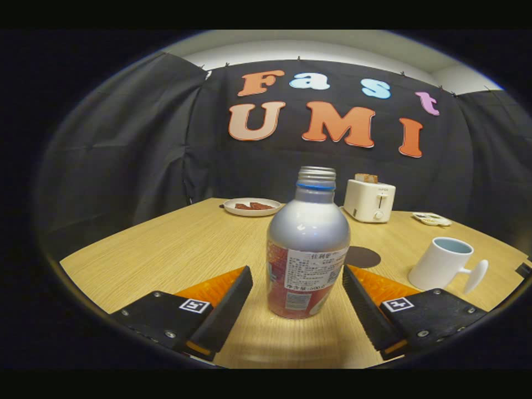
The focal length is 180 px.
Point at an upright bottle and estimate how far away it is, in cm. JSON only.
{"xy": [307, 249], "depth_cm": 13.1}
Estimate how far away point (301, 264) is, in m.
0.136
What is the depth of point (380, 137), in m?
0.775
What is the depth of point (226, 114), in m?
0.846
